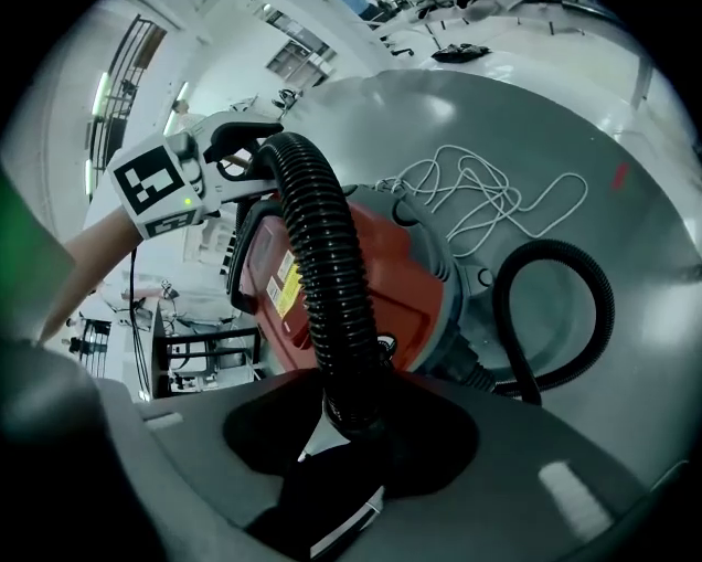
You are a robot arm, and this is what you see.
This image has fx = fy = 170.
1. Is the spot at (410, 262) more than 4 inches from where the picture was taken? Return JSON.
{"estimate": true}
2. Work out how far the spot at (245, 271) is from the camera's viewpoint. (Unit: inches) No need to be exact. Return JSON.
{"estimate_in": 9}
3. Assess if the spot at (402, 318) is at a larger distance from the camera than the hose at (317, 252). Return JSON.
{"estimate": true}
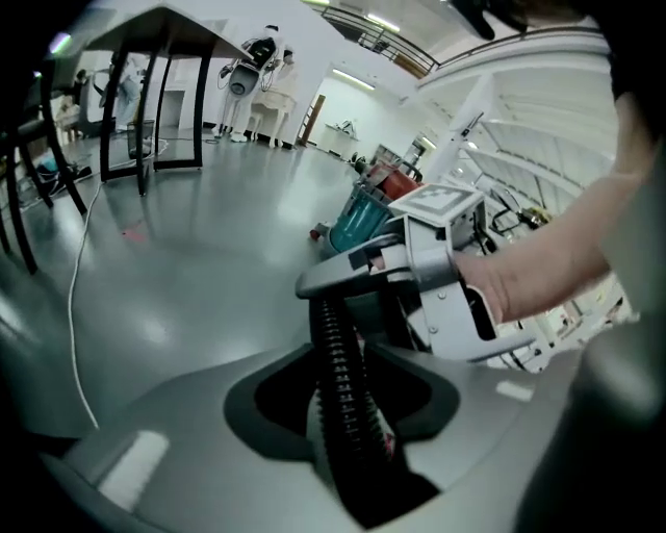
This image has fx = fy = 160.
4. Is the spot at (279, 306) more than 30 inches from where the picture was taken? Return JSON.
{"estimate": false}
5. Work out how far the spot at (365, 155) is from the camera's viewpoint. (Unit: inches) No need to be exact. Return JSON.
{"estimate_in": 158}
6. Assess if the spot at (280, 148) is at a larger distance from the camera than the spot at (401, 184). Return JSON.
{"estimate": true}
